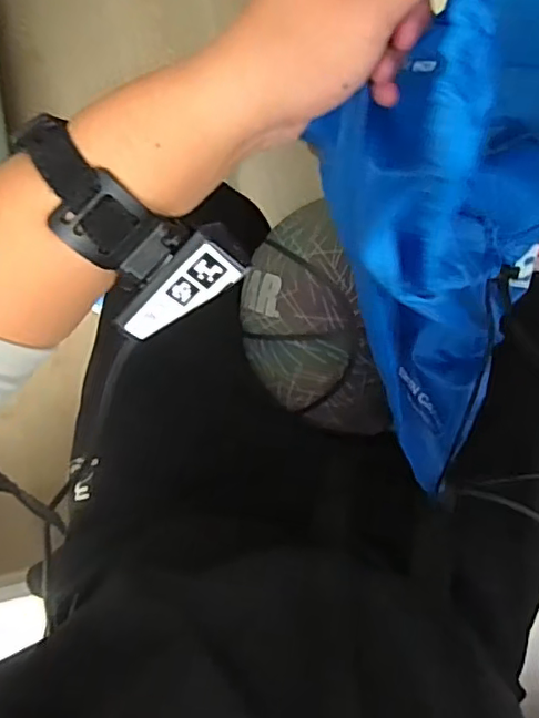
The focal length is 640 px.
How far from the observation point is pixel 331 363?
1.737 ft

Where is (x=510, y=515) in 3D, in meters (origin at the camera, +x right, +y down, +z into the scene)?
(0.205, 0.133, 0.527)

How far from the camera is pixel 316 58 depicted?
0.842 feet

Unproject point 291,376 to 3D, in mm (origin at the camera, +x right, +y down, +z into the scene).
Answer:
(20, 14, 550)

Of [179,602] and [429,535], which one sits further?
[429,535]

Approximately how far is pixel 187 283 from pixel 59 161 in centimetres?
7.8

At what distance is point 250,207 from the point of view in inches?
25.64

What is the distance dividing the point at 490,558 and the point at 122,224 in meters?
0.42

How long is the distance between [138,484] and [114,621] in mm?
188

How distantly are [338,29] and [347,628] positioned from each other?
0.30 meters

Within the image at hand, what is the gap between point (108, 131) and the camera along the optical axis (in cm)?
27.3

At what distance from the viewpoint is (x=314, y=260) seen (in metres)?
0.53

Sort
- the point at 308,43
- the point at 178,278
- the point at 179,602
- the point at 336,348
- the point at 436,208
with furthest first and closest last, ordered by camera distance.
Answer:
the point at 336,348, the point at 179,602, the point at 178,278, the point at 436,208, the point at 308,43

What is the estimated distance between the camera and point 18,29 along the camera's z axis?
1.34m

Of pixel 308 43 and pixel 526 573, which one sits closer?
pixel 308 43

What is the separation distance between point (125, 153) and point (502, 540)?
0.43 metres

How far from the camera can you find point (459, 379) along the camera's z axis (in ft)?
1.56

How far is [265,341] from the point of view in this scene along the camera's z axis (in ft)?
1.84

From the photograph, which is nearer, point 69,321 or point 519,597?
point 69,321

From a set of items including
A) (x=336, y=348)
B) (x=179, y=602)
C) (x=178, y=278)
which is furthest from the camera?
(x=336, y=348)

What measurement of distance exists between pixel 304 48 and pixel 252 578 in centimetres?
31.3

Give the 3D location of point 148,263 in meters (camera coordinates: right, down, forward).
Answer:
(-0.058, -0.047, 0.316)

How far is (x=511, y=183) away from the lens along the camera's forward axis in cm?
39.8
